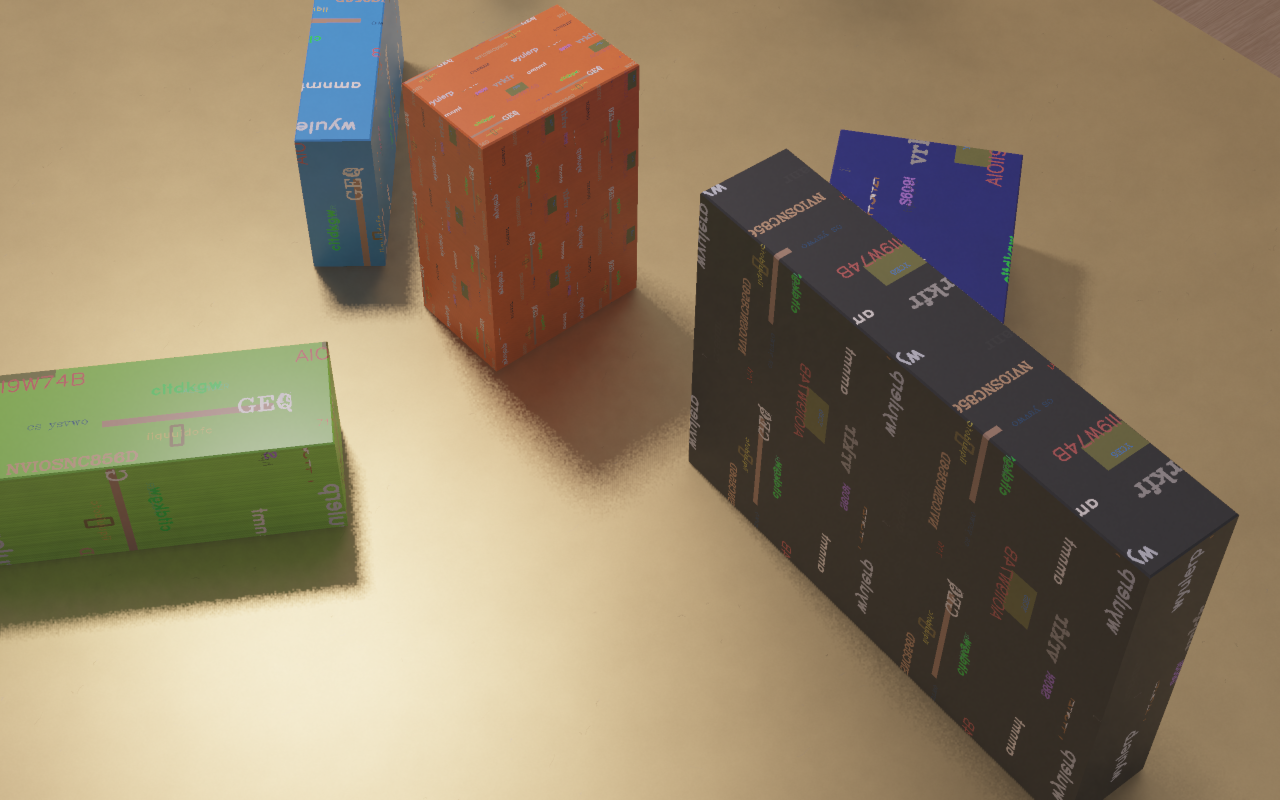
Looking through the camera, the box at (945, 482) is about 0.819 meters away.
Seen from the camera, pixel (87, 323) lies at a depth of 1.072 meters.
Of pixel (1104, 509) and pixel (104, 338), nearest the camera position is pixel (1104, 509).
